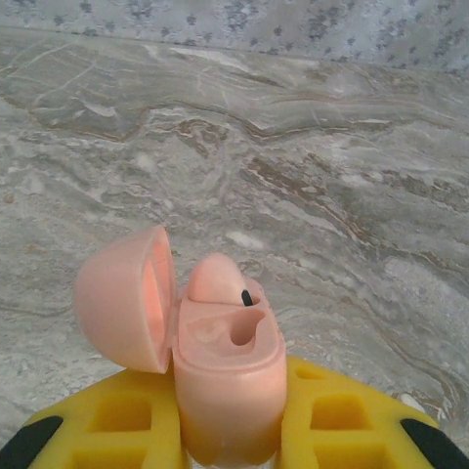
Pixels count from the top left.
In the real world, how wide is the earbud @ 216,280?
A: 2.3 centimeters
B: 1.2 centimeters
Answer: B
